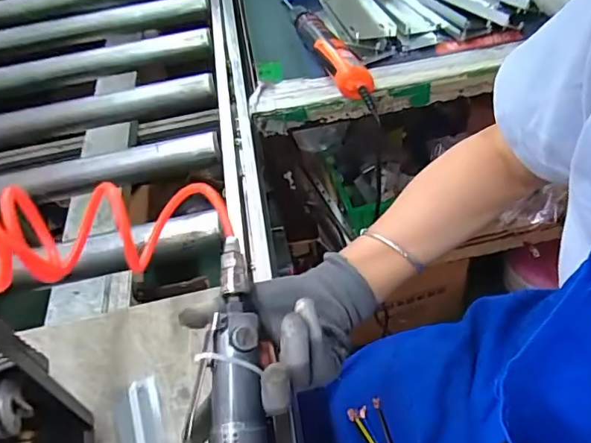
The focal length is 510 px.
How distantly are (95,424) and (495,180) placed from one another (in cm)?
39.8

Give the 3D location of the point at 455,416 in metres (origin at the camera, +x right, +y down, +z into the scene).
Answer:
(0.149, 0.180, 0.466)

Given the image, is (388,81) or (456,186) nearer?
(456,186)

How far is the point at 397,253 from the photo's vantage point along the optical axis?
0.43m

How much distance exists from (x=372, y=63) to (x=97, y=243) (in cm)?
42.6

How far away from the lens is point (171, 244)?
598mm

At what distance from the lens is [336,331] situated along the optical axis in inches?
16.36

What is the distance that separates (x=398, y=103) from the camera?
68.3 centimetres

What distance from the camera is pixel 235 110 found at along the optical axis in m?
0.72

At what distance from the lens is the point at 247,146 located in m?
0.67

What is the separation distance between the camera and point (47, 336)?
51.5 centimetres

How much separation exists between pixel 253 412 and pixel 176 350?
142 mm

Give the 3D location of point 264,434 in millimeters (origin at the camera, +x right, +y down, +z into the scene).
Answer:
(-21, 147, 360)

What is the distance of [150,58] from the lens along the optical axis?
927mm

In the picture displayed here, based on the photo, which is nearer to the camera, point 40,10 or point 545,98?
point 545,98

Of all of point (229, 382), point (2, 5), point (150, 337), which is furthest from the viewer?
point (2, 5)

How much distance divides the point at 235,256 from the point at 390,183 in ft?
2.02

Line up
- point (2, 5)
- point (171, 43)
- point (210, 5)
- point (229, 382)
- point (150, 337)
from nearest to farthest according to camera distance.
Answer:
point (229, 382), point (150, 337), point (171, 43), point (210, 5), point (2, 5)

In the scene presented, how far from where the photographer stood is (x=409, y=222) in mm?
433

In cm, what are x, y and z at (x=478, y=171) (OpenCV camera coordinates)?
(16.0, -4.4, 42.8)

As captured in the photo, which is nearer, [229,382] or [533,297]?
[229,382]

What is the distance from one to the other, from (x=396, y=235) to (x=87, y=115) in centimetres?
60.3

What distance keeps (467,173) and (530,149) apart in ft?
0.28
